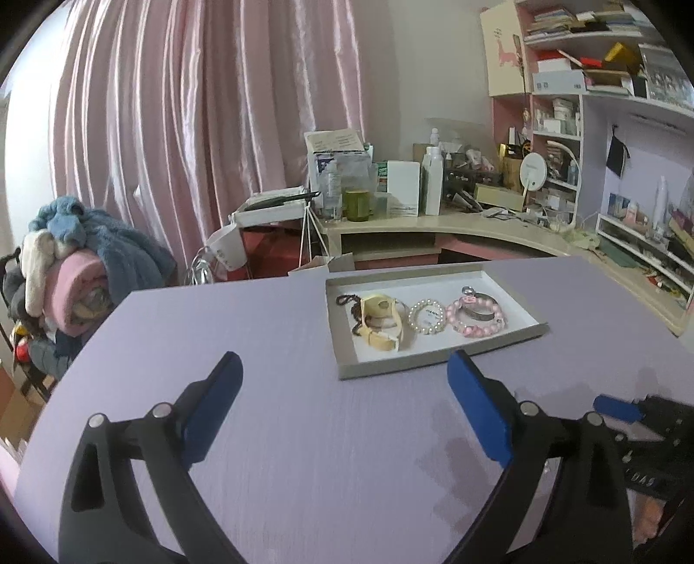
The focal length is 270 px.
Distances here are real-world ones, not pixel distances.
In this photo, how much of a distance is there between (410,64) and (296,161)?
0.703 metres

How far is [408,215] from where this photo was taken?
875 mm

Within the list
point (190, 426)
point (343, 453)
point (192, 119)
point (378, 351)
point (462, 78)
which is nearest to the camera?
point (190, 426)

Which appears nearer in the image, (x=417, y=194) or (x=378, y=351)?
(x=378, y=351)

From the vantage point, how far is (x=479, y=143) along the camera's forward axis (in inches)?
41.14

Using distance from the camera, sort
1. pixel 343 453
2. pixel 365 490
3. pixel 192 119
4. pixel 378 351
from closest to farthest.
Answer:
pixel 365 490 → pixel 343 453 → pixel 378 351 → pixel 192 119

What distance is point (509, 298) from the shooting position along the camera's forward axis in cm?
38.2

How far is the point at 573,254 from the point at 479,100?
91.1 centimetres

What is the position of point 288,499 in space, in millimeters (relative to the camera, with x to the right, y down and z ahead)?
(-47, 177, 161)

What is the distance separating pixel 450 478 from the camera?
169 mm

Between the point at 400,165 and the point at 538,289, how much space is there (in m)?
0.585

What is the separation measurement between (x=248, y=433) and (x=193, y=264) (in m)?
0.834

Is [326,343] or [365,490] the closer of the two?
[365,490]

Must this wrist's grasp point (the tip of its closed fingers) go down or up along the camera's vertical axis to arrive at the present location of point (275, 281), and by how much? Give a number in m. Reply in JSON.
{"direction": "up", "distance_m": 0.038}

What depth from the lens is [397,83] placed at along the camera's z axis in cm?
91.5

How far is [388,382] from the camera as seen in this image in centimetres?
27.4

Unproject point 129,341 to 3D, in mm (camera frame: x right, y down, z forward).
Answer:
(-366, 98, 332)

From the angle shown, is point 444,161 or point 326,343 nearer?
point 326,343

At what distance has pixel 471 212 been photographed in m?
0.943

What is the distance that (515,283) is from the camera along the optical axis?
0.439 meters

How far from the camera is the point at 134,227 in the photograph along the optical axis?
95.1 centimetres

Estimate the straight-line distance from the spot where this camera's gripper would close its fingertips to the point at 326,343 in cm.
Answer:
21.2

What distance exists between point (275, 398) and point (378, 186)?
762mm

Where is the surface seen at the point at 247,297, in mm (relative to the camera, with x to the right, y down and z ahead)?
(-173, 24, 444)

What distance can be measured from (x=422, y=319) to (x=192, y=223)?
1043mm

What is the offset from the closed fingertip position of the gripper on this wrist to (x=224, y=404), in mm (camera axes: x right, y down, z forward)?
(-46, 11, -44)

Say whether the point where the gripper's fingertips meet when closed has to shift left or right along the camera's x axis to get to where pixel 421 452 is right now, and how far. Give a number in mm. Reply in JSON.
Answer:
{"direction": "right", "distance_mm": 68}
